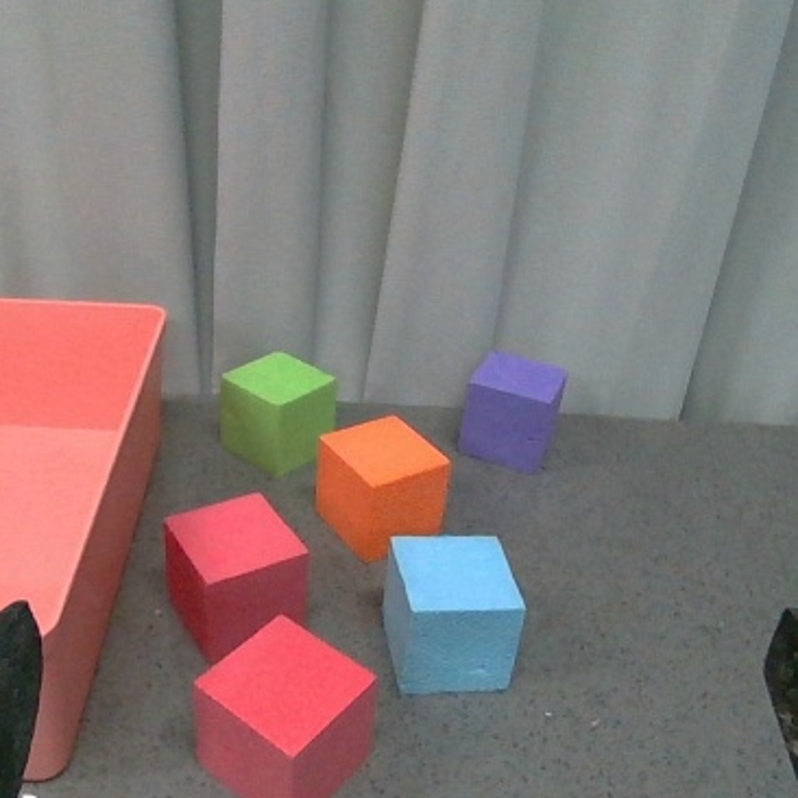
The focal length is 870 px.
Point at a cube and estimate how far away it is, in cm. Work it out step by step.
Location: (286, 709)
Opposite edges: (227, 786), (337, 651)
Span in the image = √((337 - 227)² + (786 - 651)²) = 174 px
Physical span ≈ 8.0 cm
Depth = focal length · physical span / span in the image = 870 · 8.0 / 174 = 40.0 cm
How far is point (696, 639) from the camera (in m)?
0.51
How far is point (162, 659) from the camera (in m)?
0.47
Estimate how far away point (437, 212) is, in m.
0.62
